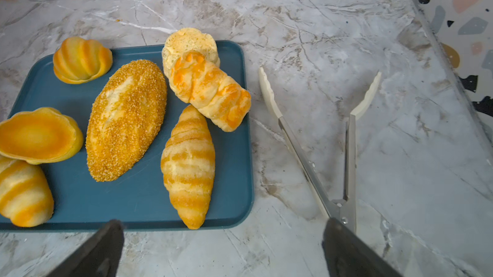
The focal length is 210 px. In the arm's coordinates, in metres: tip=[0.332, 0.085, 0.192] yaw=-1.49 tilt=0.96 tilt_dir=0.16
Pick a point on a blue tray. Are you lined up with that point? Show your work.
Blue tray: at (130, 199)
Going straight down, the gripper lands at: (236, 228)
Error right in the picture: about -0.138 m
Error up in the picture: about 0.032 m
Picture right, in the arm's axes = (cos(yaw), sin(yaw)) = (cos(-1.49), sin(-1.49)) = (0.081, -0.997)
Picture up, in the arm's axes = (-sin(yaw), cos(yaw)) = (0.997, 0.081)
Move = error right * picture right + error up * picture up = -0.138 * (0.081, -0.997) + 0.032 * (0.997, 0.081) = (0.021, 0.140) m
New position = tip + move = (0.332, 0.085) + (0.021, 0.140) = (0.353, 0.225) m
Length of the move = sqrt(0.021^2 + 0.140^2) = 0.142 m
Lined up (within 0.02 m)? 0.142 >= 0.02, so no
